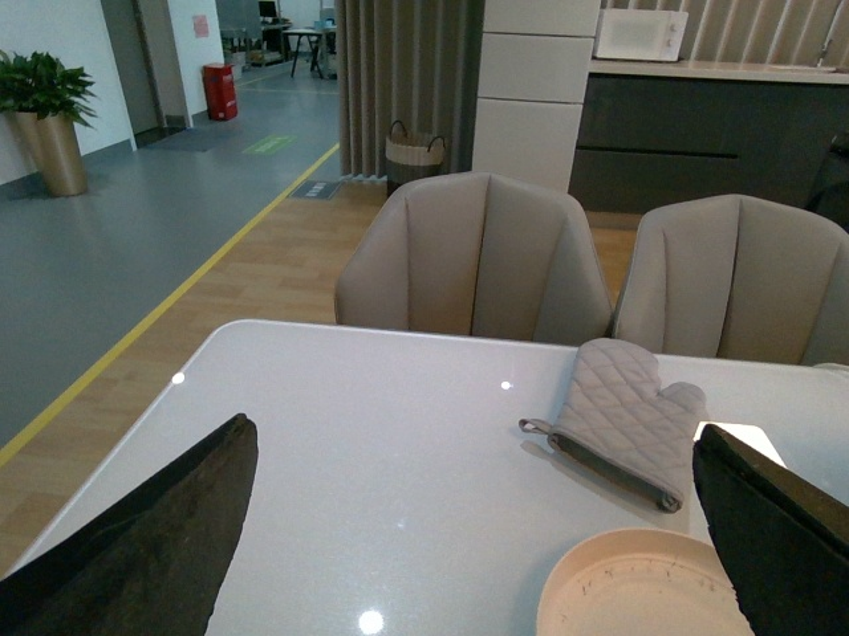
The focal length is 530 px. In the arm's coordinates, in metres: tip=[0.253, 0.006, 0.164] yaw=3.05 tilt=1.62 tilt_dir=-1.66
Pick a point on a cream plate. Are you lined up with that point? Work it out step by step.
Cream plate: pixel (637, 588)
Going straight down, the gripper lands: below the picture
Gap right in the picture ≈ 0.175 m
Gap up in the picture ≈ 0.203 m
Picture right, in the arm's axes = (cos(yaw), sin(yaw)) = (cos(3.05), sin(3.05)) = (-0.996, 0.091)
Picture up, in the arm's axes = (-sin(yaw), cos(yaw)) = (-0.091, -0.996)
Move = gap right · picture right + gap up · picture up = 0.175 · (-0.996, 0.091) + 0.203 · (-0.091, -0.996) = (-0.193, -0.186) m
New position = tip + move = (0.253, 0.006) + (-0.193, -0.186) = (0.060, -0.180) m
Distance to move = √((-0.193)² + (-0.186)²) = 0.268 m
Lined up (within 0.02 m)? 0.268 ≥ 0.02, so no
